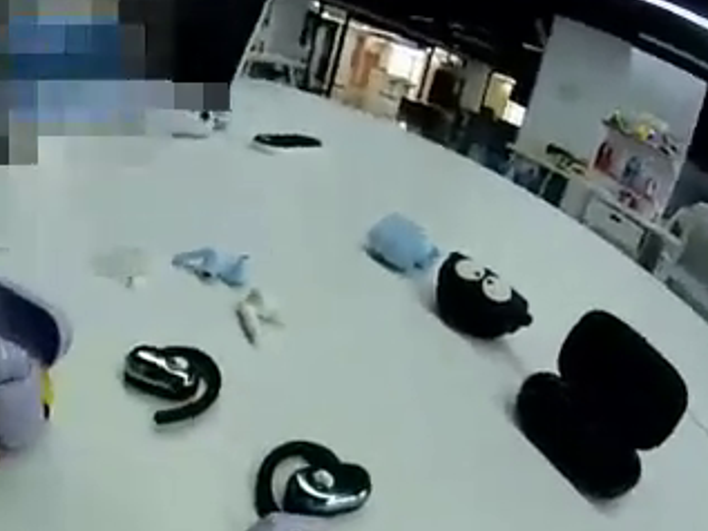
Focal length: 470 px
estimated depth of pixel x=340, y=14 ... 5.266 m
pixel x=65, y=204 depth beyond pixel x=12, y=467 ... 0.192 m
closest between pixel x=320, y=516 and pixel x=474, y=367 ... pixel x=320, y=516
farther from lens, pixel x=592, y=92 or pixel x=523, y=378 ... pixel x=592, y=92
line length pixel x=340, y=14 to pixel x=474, y=367 ... 5.908 m
